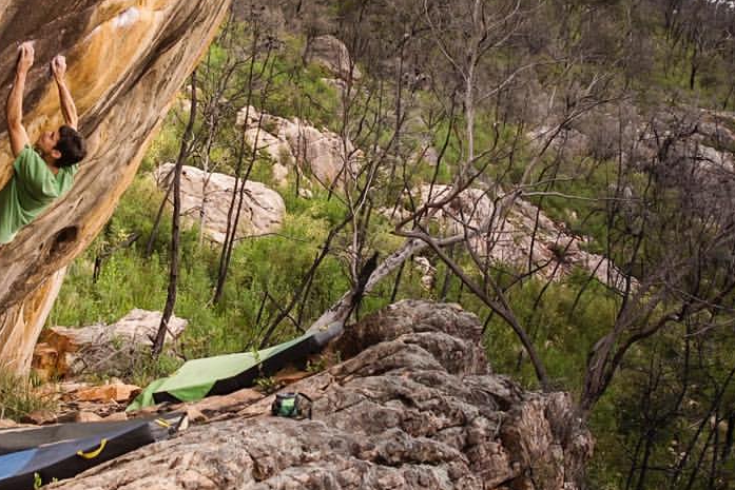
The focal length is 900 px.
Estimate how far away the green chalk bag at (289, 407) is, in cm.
568.4
